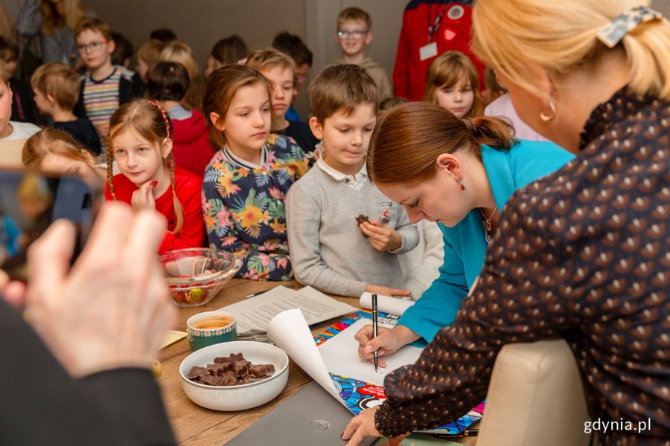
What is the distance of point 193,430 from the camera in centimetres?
118

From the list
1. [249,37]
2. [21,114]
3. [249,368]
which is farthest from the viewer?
[249,37]

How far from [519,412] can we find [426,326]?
66cm

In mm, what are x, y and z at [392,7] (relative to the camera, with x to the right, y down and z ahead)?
(549, -2056, 6074)

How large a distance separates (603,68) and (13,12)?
6879 mm

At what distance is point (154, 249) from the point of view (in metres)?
0.52

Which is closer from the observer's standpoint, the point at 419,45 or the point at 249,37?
the point at 419,45

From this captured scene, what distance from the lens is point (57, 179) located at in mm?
524

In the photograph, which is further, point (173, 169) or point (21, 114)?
point (21, 114)

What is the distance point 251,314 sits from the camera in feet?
5.60

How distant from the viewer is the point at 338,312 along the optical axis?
1.70m

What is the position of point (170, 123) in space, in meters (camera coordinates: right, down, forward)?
(-0.64, -0.39, 2.49)

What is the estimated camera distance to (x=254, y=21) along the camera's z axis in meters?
6.25

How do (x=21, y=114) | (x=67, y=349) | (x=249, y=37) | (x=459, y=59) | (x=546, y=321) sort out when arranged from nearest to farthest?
(x=67, y=349) < (x=546, y=321) < (x=459, y=59) < (x=21, y=114) < (x=249, y=37)

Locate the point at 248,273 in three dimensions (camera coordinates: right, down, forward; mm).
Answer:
(-280, 162, 2061)

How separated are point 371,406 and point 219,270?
808 millimetres

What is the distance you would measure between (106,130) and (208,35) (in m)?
2.83

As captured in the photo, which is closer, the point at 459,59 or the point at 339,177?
the point at 339,177

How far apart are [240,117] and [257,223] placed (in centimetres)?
42

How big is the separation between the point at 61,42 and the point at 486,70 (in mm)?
3734

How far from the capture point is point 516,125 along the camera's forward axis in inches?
132

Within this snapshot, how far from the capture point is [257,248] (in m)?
2.28

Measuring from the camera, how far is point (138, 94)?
4.51 metres
